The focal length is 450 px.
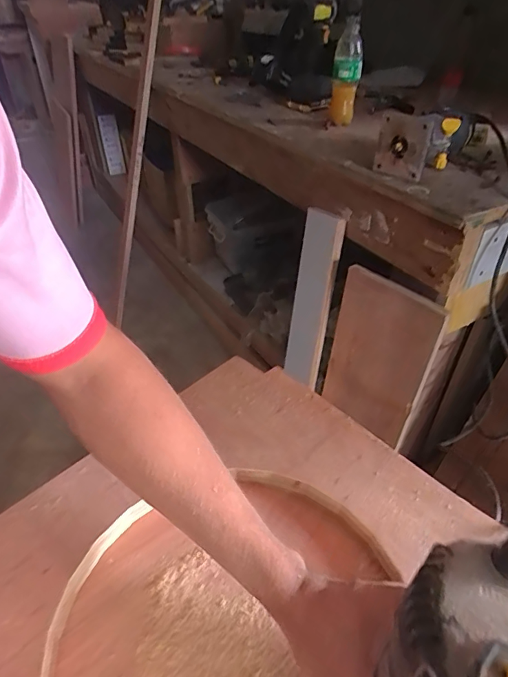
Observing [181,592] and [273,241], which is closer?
[181,592]

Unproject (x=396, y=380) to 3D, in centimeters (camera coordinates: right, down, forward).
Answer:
(25.6, 7.6, 81.4)

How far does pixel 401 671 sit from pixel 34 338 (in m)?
0.273

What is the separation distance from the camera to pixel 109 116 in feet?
7.246

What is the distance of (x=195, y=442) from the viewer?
35.8 centimetres

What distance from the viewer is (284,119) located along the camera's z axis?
103.1 cm

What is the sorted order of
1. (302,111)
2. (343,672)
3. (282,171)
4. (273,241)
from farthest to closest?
(273,241) > (302,111) > (282,171) > (343,672)

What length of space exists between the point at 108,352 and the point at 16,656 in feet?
0.756

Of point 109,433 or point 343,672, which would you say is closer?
point 343,672

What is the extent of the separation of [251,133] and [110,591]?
0.884 meters

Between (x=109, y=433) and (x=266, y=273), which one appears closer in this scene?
(x=109, y=433)

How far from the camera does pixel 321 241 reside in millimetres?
863

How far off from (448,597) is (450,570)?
1.4cm

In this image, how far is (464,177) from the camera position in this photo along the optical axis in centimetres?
71.5

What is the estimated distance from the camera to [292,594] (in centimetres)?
30.9

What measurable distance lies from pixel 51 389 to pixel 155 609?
20.2 cm

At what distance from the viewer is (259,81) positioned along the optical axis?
118.3 cm

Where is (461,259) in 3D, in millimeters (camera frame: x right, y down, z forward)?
(304, -115, 666)

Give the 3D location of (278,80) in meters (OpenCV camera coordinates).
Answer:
(0.062, -0.649, 1.146)

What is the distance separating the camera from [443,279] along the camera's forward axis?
677 millimetres

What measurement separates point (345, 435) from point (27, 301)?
0.351m

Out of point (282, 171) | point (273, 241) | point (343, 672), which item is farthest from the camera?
point (273, 241)

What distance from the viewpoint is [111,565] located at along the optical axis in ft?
1.328
